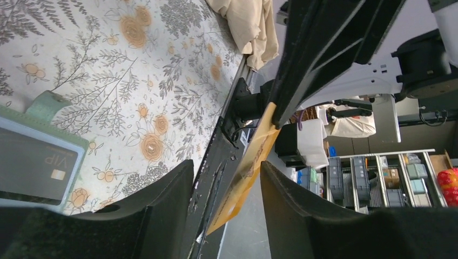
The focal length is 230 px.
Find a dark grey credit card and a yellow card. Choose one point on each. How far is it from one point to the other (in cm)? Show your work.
Dark grey credit card: pixel (37, 164), depth ≈ 20.9 cm
Yellow card: pixel (263, 140), depth ≈ 14.3 cm
Offset across the image ≈ 19.7 cm
Depth offset = 20.9 - 14.3 = 6.6 cm
Distance = sqrt(offset across the image^2 + depth offset^2) = sqrt(19.7^2 + 6.6^2) = 20.8 cm
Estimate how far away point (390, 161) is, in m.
3.554
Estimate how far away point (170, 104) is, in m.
0.390
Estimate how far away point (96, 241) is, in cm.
4.4
